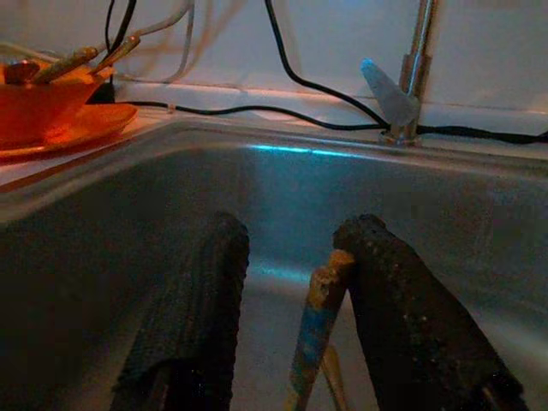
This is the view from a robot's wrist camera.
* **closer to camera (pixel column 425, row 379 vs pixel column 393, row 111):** Pixel column 425, row 379
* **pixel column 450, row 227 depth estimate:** 34 cm
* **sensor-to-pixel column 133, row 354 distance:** 6 cm
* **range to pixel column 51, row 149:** 30 cm
